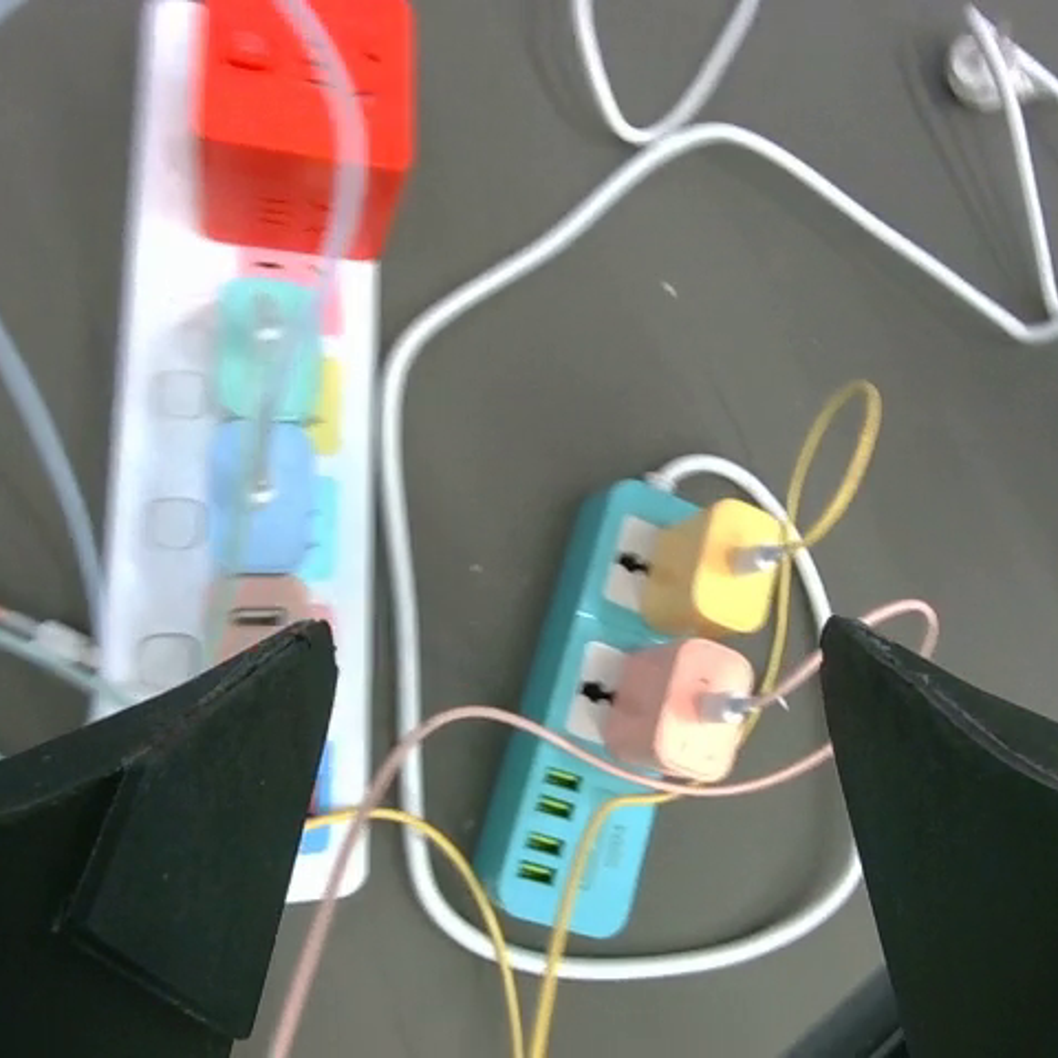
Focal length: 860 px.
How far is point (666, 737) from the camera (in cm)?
26.4
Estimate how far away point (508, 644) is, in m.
0.326
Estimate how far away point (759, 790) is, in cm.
35.4
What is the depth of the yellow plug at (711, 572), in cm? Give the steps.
True span ≈ 4.4 cm
Edge pixels: (699, 633), (726, 501)
Span in pixels = √((726 - 699)² + (633 - 501)²) = 135 px
Depth = focal length × true span / span in pixels = 860 × 4.4 / 135 = 28.0 cm
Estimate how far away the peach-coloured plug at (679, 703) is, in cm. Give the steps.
True span ≈ 4.2 cm
Edge pixels: (661, 770), (697, 641)
Span in pixels = √((697 - 661)² + (770 - 641)²) = 134 px
Depth = focal length × true span / span in pixels = 860 × 4.2 / 134 = 27.0 cm
